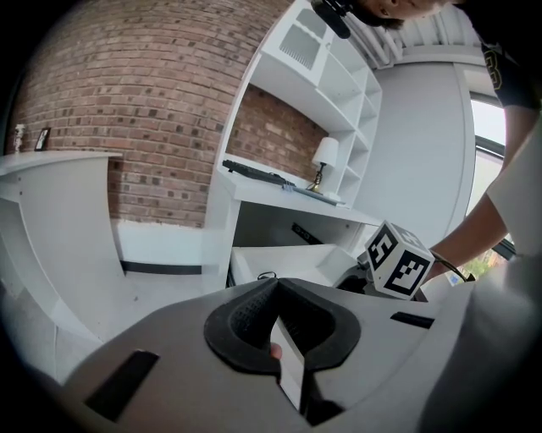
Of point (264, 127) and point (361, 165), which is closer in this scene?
point (264, 127)

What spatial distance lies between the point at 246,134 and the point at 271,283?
808 mm

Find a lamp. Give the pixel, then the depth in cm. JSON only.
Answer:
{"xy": [324, 156], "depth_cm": 71.3}

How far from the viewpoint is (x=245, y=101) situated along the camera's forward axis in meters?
0.591

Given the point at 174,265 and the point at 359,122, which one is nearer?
the point at 174,265

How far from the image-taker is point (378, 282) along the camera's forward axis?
0.116 m

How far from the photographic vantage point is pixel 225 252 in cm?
18.2

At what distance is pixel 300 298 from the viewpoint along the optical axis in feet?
0.246

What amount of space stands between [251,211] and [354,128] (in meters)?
0.865

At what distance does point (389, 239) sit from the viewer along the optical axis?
0.129 meters

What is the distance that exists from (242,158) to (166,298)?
95.6 cm

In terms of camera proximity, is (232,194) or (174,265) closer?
(232,194)

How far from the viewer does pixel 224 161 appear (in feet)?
1.336

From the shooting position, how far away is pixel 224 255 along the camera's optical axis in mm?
184

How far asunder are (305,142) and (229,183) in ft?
3.007

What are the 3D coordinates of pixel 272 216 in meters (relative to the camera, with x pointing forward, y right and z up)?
(0.806, -0.016, -0.015)

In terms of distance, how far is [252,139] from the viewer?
2.330 feet

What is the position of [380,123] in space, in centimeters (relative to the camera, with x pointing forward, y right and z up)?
(90.0, 106.0, 91.3)
